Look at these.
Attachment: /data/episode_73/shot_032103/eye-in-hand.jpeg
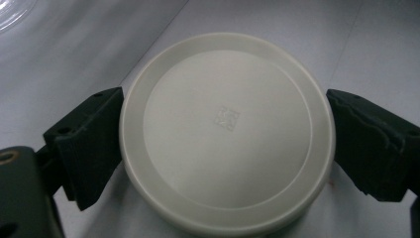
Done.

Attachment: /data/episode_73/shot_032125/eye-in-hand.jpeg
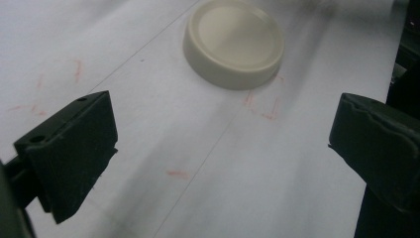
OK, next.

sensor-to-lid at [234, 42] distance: 17.3 centimeters
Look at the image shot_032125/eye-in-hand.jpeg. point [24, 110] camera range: 13.4 centimeters
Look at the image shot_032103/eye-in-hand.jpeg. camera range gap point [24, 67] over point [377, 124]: 4.2 centimeters
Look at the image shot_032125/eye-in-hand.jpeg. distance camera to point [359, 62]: 21.8 centimeters
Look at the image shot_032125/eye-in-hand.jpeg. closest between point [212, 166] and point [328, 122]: point [212, 166]
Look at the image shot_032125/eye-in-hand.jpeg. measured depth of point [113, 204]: 12.1 centimeters
